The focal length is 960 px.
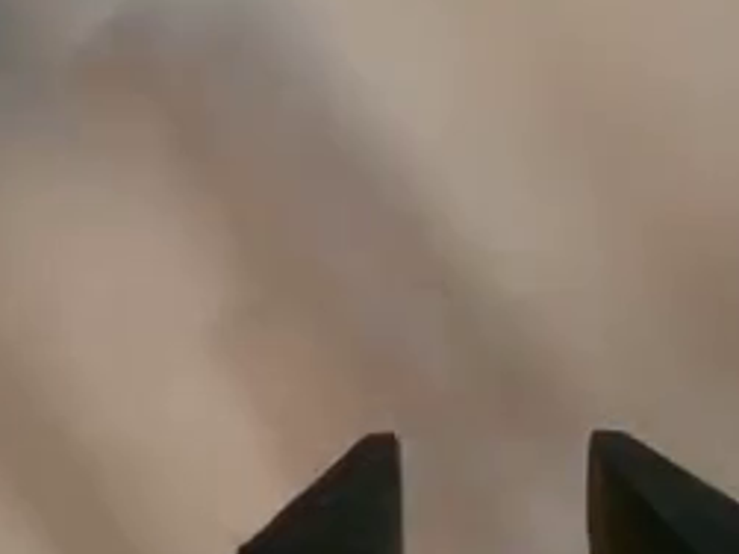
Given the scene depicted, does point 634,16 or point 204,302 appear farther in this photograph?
point 204,302

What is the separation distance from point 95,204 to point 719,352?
23.3cm

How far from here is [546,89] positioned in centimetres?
28.6

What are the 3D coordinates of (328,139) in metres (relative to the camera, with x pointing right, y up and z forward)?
(-0.014, 0.049, 0.348)

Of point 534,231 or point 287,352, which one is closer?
point 534,231

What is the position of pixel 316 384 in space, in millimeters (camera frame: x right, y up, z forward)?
(-19, -39, 345)

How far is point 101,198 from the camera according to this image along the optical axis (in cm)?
36.9

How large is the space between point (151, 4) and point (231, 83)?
4.5 centimetres

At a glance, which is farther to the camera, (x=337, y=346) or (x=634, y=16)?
(x=337, y=346)

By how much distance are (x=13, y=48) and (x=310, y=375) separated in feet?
0.573

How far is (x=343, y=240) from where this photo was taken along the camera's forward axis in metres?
0.345

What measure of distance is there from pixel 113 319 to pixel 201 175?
64 mm

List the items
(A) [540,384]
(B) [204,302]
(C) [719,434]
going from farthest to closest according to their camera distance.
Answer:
(B) [204,302] > (A) [540,384] > (C) [719,434]

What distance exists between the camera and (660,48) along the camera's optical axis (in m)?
0.278

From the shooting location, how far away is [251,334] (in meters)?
0.352

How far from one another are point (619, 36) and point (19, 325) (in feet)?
0.808

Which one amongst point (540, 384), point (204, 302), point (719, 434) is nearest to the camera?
point (719, 434)

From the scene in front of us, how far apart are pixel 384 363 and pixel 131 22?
0.531ft

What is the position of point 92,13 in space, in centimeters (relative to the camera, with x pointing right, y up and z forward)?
(-10.5, 10.0, 37.4)

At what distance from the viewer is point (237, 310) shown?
0.354 m

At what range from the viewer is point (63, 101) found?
14.77 inches

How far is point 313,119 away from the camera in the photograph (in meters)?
0.350

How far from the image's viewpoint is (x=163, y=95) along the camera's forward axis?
365 mm
